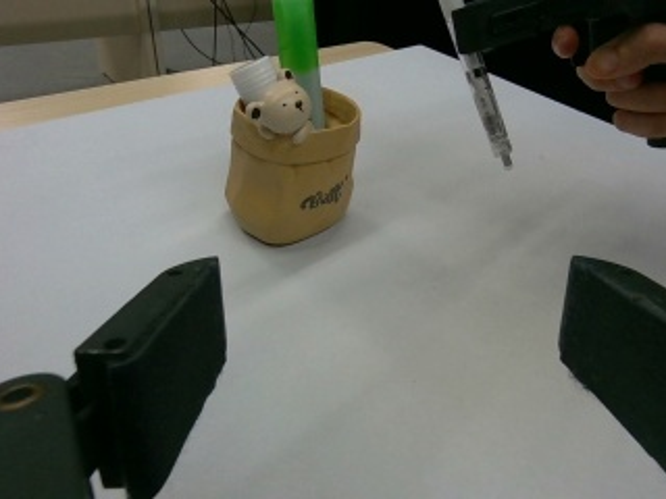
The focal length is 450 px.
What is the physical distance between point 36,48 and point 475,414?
2.429 metres

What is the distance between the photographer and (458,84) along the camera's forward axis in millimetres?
563

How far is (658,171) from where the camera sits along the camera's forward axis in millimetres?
438

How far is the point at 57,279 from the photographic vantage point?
0.839 ft

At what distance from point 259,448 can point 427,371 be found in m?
0.092

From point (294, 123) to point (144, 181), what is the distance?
15.3 centimetres

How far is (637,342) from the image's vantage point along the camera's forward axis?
75 mm

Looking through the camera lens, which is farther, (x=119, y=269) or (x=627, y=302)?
(x=119, y=269)

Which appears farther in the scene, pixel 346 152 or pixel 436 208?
pixel 436 208

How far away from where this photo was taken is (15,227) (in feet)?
0.931

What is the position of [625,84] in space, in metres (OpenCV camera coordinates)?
(0.161, -0.091, 0.238)

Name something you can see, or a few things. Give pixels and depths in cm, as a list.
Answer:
- pen (483, 94): 25.5 cm

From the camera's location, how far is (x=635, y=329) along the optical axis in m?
0.075

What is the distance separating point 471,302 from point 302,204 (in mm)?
119

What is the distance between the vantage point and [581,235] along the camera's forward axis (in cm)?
33.7

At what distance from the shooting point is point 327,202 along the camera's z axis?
28.5cm

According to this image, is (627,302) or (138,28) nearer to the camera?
(627,302)

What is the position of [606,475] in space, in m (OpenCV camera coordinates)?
(0.125, 0.103, 0.198)
